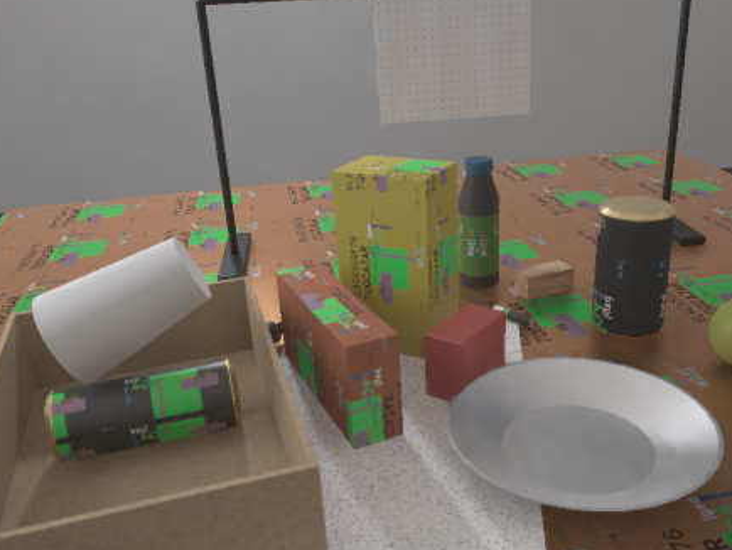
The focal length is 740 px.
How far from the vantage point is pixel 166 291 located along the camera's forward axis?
531mm

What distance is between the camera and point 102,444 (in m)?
0.535

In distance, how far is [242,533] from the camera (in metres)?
0.410

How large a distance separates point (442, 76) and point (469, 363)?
1.341ft

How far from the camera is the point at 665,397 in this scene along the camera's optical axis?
1.800 ft

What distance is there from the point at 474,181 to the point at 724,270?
12.02 inches

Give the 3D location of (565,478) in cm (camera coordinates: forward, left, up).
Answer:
(49.3, -13.5, -13.7)

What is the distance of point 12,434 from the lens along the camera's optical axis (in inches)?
21.92

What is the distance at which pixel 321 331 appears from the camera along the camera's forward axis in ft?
1.841

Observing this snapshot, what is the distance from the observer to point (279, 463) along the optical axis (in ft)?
1.747

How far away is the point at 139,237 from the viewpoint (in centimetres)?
104.9

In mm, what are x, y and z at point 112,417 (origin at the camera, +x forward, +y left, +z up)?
(532, 181, -102)

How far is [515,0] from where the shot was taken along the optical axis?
2.744ft

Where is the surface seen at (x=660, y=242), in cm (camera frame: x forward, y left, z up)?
(63.9, -25.8, 2.9)
